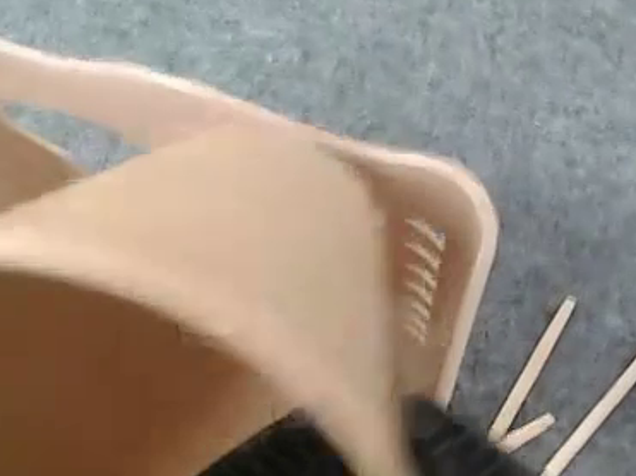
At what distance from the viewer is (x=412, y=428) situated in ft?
0.38

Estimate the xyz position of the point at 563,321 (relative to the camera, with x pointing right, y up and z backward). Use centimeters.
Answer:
(10.0, -3.4, -30.6)

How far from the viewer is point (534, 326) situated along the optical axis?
307 mm

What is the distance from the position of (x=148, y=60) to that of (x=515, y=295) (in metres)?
0.20

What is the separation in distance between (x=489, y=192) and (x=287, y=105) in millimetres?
100

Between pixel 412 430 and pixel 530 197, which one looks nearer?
pixel 412 430

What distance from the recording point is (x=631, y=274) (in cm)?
31.1

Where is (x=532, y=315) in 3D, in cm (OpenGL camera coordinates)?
(8.8, -3.2, -30.8)

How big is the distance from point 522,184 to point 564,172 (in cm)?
2.0

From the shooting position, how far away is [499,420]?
294 millimetres

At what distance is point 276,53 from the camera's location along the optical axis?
1.214ft

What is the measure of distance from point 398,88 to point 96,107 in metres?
0.18

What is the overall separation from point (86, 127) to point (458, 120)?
0.17 meters

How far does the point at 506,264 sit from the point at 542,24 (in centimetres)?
12.3

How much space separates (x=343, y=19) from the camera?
0.37 metres

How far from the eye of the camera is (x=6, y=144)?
0.773 ft

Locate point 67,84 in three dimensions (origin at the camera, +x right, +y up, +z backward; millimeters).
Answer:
(-60, 37, -201)

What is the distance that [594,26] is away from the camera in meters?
0.36

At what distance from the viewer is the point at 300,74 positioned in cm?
36.5

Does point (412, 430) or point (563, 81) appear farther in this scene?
point (563, 81)
